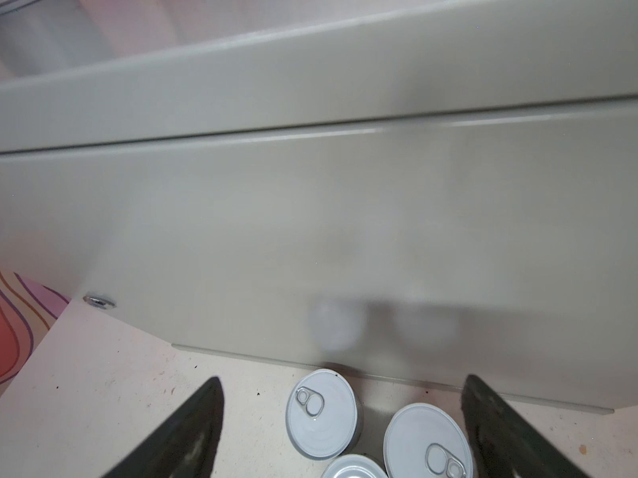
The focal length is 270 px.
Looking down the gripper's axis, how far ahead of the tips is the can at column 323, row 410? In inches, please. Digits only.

4.3

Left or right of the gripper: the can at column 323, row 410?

left

